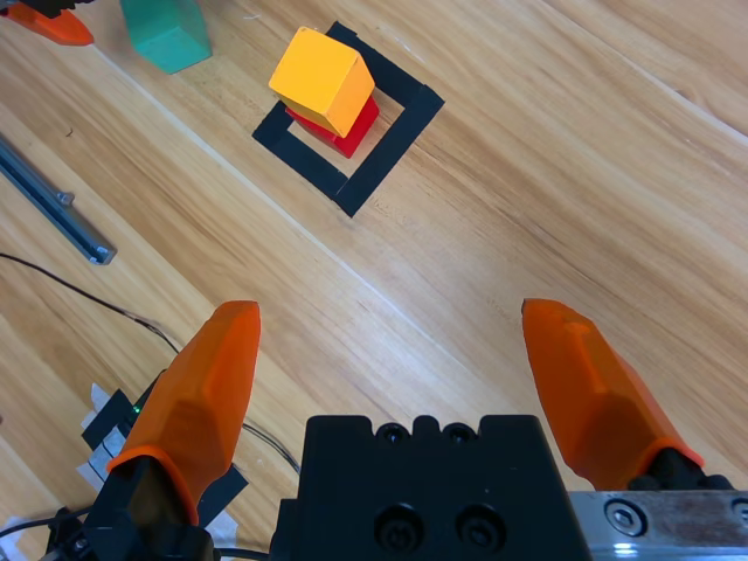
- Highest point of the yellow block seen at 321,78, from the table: 0.081 m
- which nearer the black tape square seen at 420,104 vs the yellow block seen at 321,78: the yellow block
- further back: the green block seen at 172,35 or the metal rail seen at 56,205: the metal rail
